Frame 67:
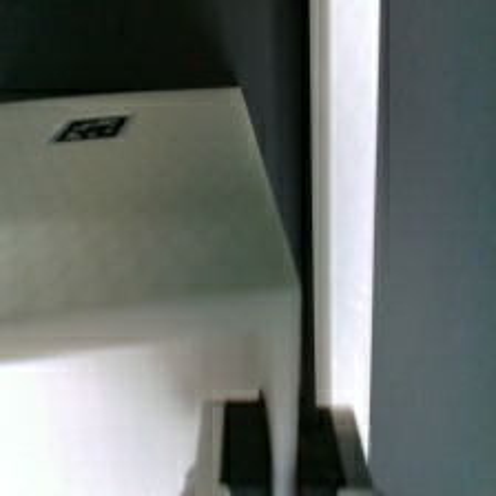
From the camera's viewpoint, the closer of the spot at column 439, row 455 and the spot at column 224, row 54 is the spot at column 224, row 54.
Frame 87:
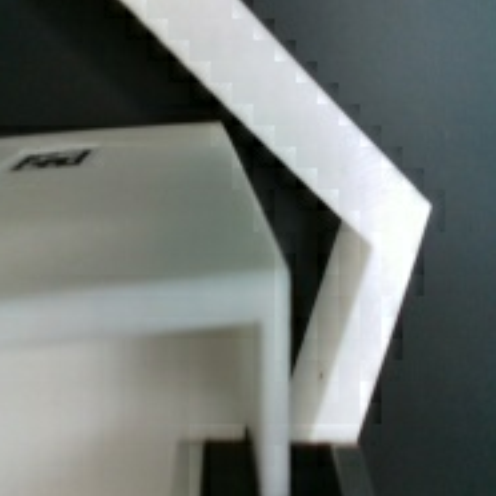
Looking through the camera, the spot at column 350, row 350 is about 17.9 cm away.
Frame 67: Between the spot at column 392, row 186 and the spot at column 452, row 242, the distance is 4.4 cm.
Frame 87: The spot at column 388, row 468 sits 22.8 cm from the camera.
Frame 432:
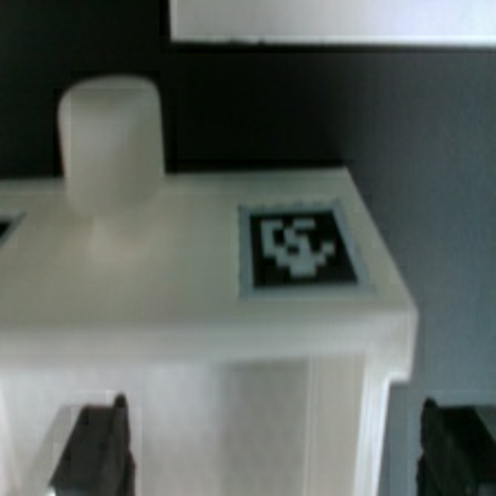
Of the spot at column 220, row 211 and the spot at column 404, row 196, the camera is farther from the spot at column 404, row 196.
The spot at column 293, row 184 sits 8.2 cm from the camera.
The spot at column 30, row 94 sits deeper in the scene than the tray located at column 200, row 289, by 2.7 cm.
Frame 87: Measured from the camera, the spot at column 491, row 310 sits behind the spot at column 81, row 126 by 5.5 cm.
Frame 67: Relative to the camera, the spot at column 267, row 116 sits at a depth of 17.4 cm.
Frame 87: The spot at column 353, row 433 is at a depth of 18.6 cm.
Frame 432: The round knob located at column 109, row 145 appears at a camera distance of 5.7 cm.
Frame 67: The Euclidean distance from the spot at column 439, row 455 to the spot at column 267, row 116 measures 17.6 cm.
